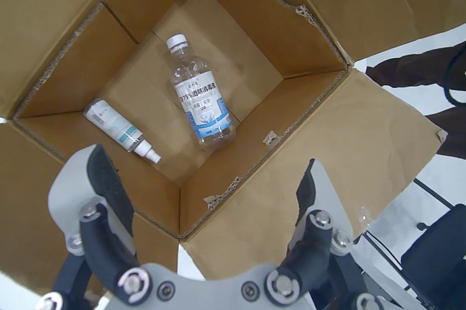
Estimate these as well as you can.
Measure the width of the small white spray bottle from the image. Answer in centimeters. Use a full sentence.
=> For the small white spray bottle, the width is 3.8 cm.
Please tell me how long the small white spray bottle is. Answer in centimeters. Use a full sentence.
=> Lengthwise, the small white spray bottle comes in at around 14.2 cm.
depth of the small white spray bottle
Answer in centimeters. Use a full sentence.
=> The estimated depth of the small white spray bottle from the camera is 31.7 cm.
